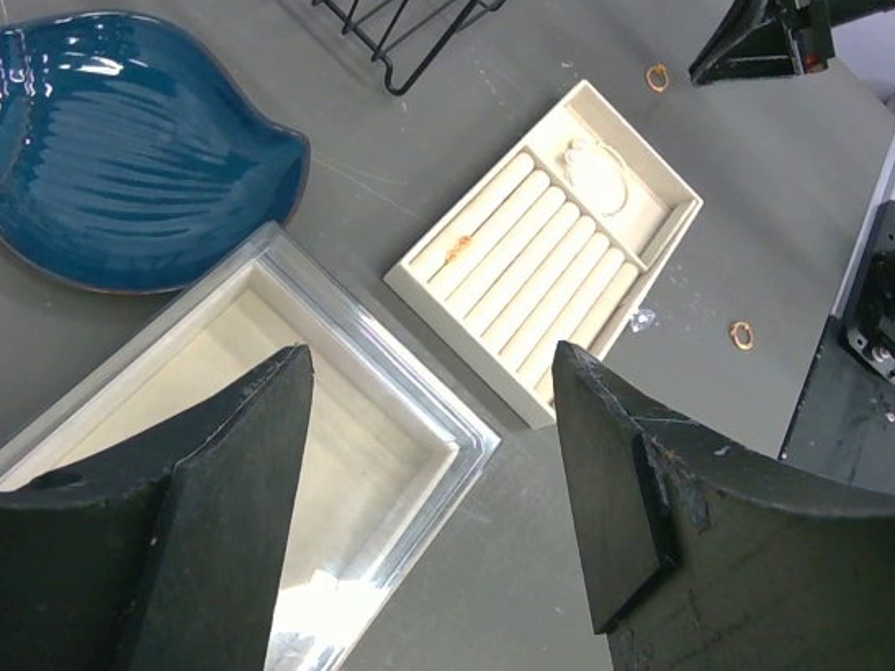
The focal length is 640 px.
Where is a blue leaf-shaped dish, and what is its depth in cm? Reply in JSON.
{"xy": [95, 135], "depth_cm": 33.9}
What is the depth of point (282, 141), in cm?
36.1
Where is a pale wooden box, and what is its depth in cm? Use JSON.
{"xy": [640, 233], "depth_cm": 48.3}
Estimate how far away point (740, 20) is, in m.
0.475
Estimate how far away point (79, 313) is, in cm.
31.9
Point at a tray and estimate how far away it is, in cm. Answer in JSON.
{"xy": [396, 449], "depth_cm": 31.3}
